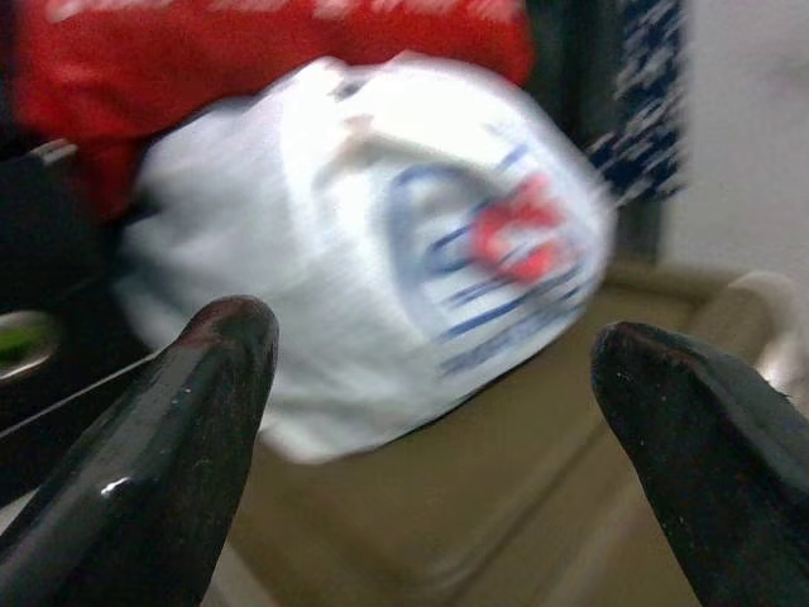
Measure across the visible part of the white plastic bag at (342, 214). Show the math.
Actual span ~ 23.4 cm
Edge pixels: (263, 94), (463, 397)
Span in the image = sqrt((463 - 263)**2 + (397 - 94)**2) = 363 px
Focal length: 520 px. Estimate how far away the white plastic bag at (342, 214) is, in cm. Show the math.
Depth = focal length * actual span / span in the image = 520 * 23.4 / 363 = 33.5 cm
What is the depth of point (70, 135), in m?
0.295
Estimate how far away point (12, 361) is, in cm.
21.8
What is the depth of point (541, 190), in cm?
34.3
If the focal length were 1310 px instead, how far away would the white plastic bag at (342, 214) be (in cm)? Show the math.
Depth = focal length * actual span / span in the image = 1310 * 23.4 / 363 = 84.4 cm
